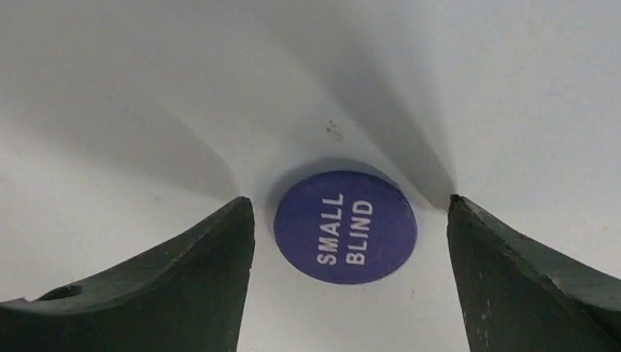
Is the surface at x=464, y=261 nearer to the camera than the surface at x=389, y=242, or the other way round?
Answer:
the surface at x=464, y=261
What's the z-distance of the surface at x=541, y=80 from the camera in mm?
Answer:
120mm
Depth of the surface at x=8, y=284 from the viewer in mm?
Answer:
196mm
